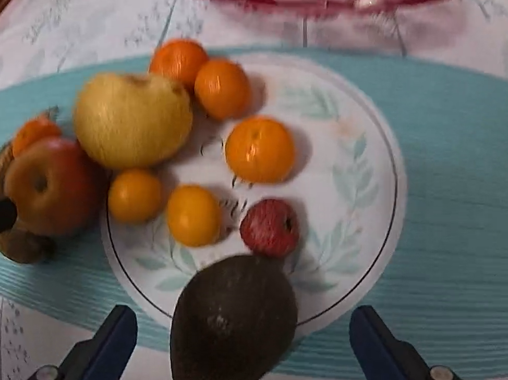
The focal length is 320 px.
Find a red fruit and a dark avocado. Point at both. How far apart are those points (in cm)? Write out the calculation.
Red fruit: pixel (269, 229), depth ≈ 15.5 cm
Dark avocado: pixel (234, 318), depth ≈ 12.5 cm
Offset across the image ≈ 3.9 cm
Depth offset = 15.5 − 12.5 = 3.0 cm
Straight-line distance = √(offset across the image² + depth offset²) = √(3.9² + 3.0²) = 4.9 cm
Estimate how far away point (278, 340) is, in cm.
13.2
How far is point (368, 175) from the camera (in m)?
0.182
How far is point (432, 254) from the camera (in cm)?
16.2
